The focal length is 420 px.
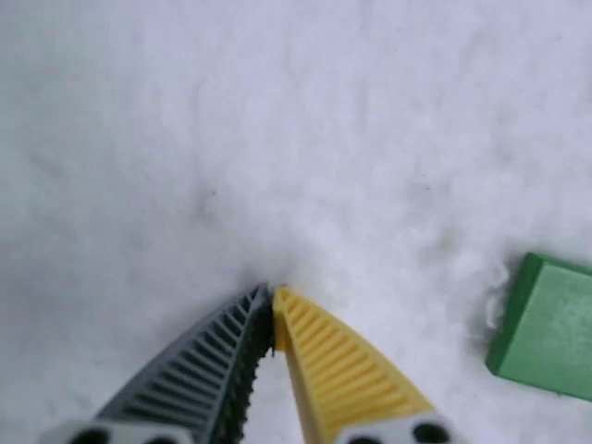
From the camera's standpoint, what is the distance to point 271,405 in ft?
0.430

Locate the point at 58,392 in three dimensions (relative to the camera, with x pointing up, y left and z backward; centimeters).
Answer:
(-5.4, 7.6, -13.4)

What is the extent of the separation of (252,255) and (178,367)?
0.039 meters

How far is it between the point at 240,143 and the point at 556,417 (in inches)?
4.97

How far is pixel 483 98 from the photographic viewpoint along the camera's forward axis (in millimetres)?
109

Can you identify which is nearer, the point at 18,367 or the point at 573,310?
the point at 573,310

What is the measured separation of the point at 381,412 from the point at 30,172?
111 millimetres

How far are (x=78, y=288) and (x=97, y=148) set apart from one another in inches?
1.67

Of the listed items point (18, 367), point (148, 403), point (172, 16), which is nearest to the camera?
point (148, 403)

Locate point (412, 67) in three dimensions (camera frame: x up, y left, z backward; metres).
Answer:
(0.041, -0.030, -0.108)

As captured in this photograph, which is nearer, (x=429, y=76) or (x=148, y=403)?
(x=148, y=403)

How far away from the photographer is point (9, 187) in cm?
12.0

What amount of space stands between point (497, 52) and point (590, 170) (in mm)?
41

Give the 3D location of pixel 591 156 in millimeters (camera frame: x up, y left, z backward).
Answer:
(18, -79, -111)

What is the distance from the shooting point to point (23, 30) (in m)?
0.110

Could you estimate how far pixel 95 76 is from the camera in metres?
0.112

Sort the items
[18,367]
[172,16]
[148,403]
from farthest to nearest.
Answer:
[18,367], [172,16], [148,403]

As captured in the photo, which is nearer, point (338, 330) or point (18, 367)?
point (338, 330)

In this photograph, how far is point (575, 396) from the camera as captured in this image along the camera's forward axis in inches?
4.49

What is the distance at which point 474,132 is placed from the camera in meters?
0.111

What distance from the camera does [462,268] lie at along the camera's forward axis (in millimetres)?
119

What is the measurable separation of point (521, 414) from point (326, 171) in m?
0.096

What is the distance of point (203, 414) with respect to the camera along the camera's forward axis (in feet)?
0.259
